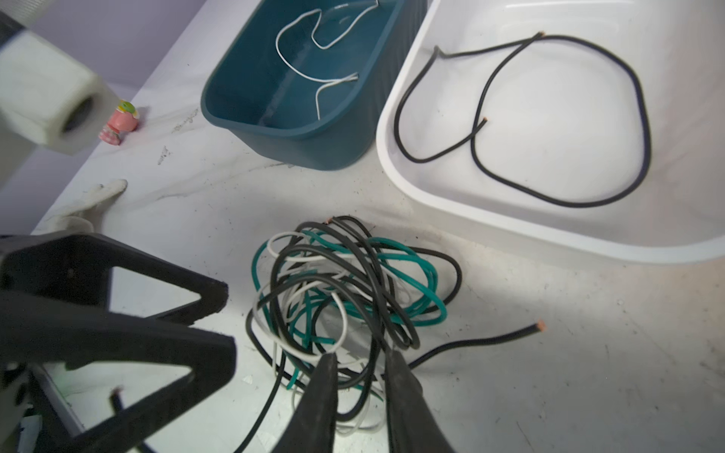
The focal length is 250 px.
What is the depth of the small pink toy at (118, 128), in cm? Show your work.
Physical span ≈ 6.1 cm
Edge pixels: (109, 143), (133, 106)
Span in pixels = √((133 − 109)² + (143 − 106)²) = 44 px
Distance = focal length × physical span ÷ span in pixels = 250 × 6.1 ÷ 44 = 34.7 cm
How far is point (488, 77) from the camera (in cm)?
21.8
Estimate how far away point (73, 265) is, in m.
0.128
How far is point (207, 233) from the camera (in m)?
0.255
